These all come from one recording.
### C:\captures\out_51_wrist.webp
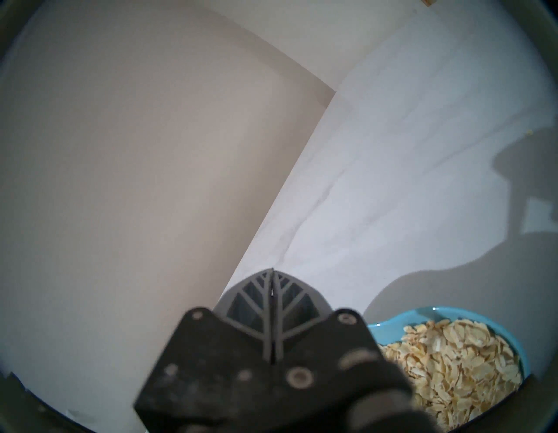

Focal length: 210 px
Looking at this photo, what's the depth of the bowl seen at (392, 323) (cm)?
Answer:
11.6
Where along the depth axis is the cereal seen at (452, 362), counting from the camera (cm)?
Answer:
7.9
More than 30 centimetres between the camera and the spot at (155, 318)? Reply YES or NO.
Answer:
YES
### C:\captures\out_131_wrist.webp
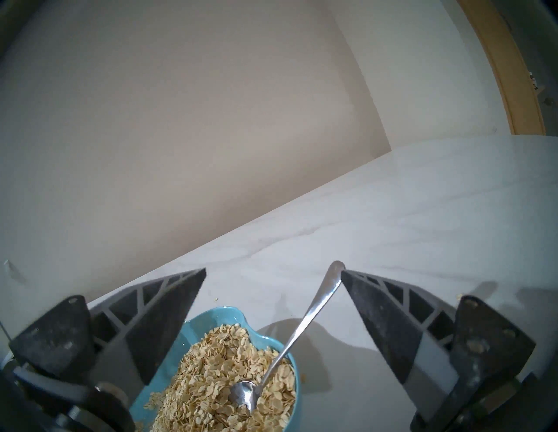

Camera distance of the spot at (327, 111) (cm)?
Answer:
92.4
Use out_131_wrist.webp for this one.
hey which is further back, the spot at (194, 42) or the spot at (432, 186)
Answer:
spot at (194, 42)
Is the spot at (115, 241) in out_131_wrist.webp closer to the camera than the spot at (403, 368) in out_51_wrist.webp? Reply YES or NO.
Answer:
NO
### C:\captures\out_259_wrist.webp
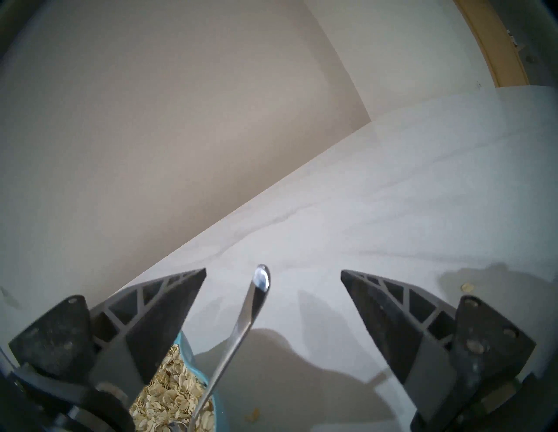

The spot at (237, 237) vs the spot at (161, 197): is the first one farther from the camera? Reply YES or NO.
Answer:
NO
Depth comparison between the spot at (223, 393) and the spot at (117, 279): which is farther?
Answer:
spot at (117, 279)
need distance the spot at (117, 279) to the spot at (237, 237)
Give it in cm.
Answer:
77.1
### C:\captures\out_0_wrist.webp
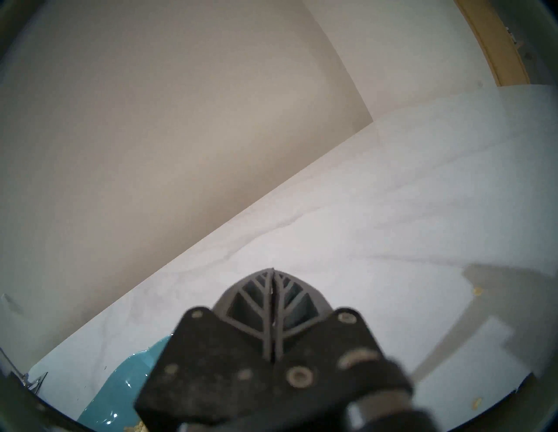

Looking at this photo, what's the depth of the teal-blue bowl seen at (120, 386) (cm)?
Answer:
17.3
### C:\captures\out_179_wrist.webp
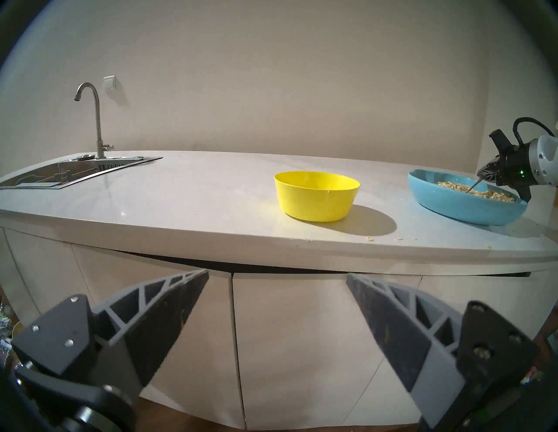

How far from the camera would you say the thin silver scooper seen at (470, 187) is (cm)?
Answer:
39.6
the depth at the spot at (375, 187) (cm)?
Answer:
48.8
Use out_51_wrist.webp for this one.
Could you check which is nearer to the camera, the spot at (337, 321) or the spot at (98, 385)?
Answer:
spot at (337, 321)
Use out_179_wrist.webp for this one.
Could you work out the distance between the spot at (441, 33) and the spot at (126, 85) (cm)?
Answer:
174.7
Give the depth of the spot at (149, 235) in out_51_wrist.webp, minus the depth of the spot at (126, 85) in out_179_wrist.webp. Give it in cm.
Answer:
-22.0
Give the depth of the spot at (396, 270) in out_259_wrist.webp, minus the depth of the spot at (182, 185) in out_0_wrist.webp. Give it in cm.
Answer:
-67.4
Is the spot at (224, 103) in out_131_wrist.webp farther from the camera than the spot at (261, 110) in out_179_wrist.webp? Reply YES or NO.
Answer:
NO
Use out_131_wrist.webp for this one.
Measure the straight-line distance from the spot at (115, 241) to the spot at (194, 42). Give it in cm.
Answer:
93.7
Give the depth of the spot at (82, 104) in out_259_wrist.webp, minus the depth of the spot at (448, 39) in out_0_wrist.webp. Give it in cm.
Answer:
24.2
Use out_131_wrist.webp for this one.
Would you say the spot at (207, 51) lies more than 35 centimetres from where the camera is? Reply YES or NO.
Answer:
YES
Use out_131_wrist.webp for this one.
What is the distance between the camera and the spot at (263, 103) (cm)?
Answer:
87.5
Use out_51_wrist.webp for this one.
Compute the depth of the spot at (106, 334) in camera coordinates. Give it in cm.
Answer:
74.5
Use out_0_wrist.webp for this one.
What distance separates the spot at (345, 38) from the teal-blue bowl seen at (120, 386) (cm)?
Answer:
114.8
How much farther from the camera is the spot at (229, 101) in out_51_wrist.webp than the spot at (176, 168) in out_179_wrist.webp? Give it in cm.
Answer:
26.8
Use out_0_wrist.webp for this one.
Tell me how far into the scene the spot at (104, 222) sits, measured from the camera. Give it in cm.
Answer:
79.8
